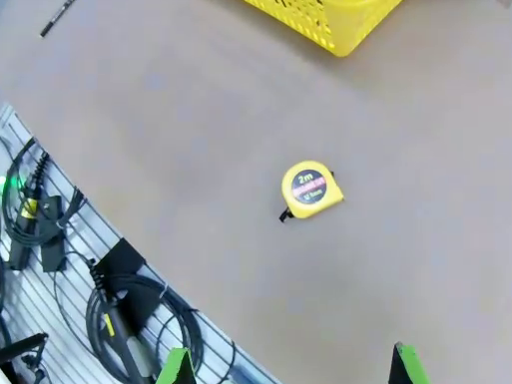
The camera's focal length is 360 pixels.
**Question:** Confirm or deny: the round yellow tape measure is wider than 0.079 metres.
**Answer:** no

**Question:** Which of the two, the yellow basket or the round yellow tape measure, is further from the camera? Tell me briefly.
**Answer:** The round yellow tape measure is the farther one.

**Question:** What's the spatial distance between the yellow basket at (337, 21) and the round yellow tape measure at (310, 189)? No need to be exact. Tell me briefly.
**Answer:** That's roughly 0.18 metres.

